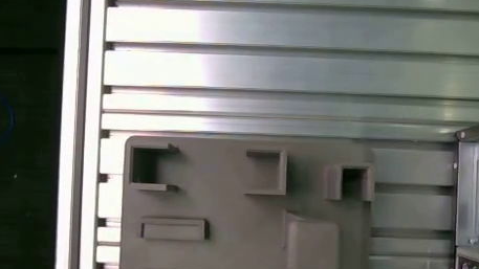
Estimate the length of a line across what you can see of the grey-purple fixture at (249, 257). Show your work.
Physical size ≈ 21.9 cm
Edges: (119, 253), (368, 261)
Size in the image = √((368 − 119)² + (261 − 253)²) = 249 px
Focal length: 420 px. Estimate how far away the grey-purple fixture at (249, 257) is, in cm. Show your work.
Depth = focal length × physical size ÷ size in the image = 420 × 21.9 ÷ 249 = 36.9 cm
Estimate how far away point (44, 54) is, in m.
1.236
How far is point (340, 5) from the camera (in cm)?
37.5
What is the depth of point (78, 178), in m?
0.376
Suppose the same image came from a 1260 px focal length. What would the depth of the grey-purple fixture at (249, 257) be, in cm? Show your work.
Depth = focal length × physical size ÷ size in the image = 1260 × 21.9 ÷ 249 = 110.8 cm
